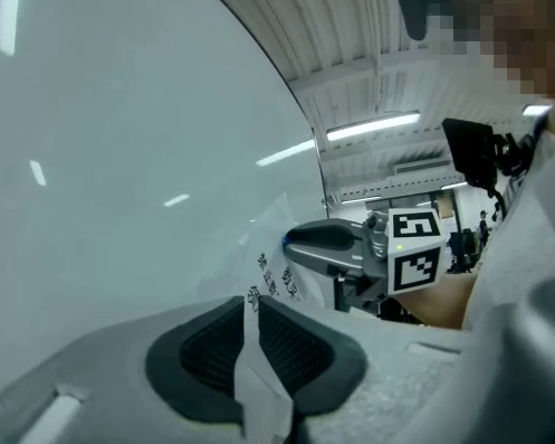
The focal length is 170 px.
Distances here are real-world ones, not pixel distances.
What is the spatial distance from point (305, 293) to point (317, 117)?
2.53m

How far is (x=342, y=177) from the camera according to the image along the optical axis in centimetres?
421.1

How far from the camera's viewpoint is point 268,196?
0.23 meters

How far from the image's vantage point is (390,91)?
1620mm

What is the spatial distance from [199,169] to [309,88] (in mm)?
1933

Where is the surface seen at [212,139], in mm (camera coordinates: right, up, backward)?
(-62, 81, -146)

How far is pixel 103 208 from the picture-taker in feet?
0.20

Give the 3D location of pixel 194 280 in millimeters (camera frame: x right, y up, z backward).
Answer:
(-59, -43, -110)

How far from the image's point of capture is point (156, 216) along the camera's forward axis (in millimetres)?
91

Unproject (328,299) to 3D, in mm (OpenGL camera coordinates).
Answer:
(161, -236, -493)

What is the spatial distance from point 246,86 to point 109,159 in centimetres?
24.8

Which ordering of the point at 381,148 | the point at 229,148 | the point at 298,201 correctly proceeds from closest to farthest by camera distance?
the point at 229,148
the point at 298,201
the point at 381,148

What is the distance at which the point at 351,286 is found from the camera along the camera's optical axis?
22.7 centimetres

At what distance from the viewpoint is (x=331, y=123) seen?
2313 millimetres

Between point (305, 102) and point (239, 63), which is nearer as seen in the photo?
point (239, 63)

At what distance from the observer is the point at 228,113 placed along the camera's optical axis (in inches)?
6.85

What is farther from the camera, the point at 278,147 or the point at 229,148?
the point at 278,147

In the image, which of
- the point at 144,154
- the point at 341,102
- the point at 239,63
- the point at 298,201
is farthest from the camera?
the point at 341,102

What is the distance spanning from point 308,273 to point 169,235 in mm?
294

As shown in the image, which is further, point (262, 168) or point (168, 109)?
point (262, 168)

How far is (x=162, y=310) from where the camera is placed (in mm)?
86

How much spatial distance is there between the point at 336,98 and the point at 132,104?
8.008ft

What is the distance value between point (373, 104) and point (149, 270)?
2.79 m
